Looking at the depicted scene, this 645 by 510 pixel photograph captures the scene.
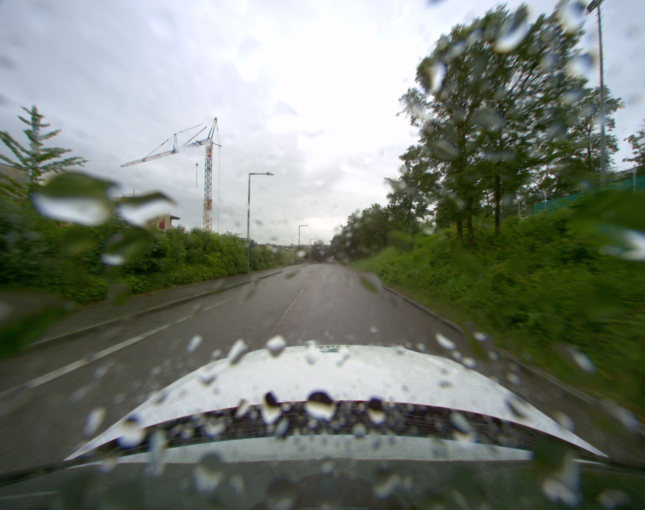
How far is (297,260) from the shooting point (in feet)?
170

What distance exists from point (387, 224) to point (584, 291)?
96.0 ft

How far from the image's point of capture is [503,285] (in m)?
4.71

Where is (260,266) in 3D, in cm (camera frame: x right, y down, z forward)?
(-646, 128, 2360)

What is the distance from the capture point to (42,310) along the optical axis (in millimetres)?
5668

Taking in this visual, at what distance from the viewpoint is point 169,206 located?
32.0m

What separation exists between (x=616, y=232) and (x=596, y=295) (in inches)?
117

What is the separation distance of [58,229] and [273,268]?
21460 mm

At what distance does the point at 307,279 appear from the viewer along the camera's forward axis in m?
16.4

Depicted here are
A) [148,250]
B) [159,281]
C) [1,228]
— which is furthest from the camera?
[159,281]

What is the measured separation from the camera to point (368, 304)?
24.5ft

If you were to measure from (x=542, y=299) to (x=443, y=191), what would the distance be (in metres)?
5.14

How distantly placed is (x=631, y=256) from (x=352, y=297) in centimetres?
642

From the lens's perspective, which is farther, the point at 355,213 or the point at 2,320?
the point at 355,213

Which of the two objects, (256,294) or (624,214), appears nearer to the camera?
(624,214)

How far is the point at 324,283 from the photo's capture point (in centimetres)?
1336

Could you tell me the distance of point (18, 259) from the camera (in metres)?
5.47

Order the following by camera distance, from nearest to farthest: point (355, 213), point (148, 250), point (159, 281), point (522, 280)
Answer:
point (522, 280) < point (148, 250) < point (159, 281) < point (355, 213)

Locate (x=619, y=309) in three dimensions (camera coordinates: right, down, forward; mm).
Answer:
(3569, 670, 2946)

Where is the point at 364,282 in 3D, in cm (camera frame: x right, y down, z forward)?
(207, 159, 1345)

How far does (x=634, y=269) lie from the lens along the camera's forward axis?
12.7 feet

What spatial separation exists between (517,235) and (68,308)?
13.1 metres
